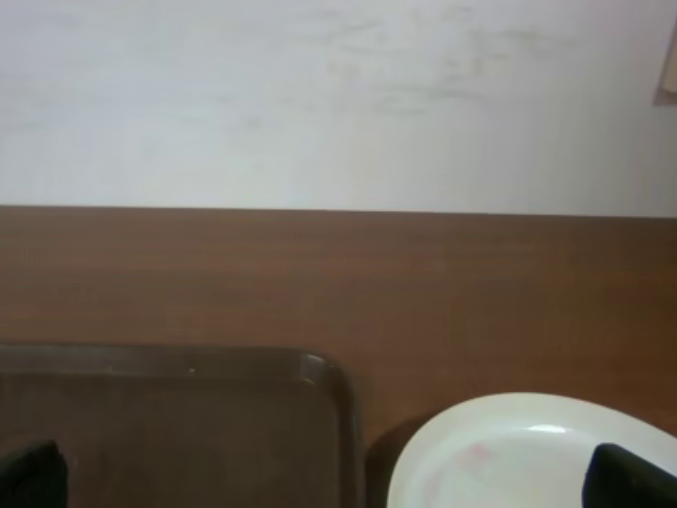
Quick one: depth of the spot at (168,473)? -> About 0.295 metres.
whats closer to the camera the spot at (563,181) or the spot at (282,359) -> The spot at (282,359).
Guess how far the spot at (49,282) is from the lens. -> About 0.477 metres.
Straight-line distance, the spot at (166,25) to the spot at (563,181)? -> About 0.461 metres.
Are the camera and the spot at (570,69) separated by more than 1 metre? -> No.
Determine the distance from the spot at (570,69) to the spot at (282,359). -> About 0.430 metres.
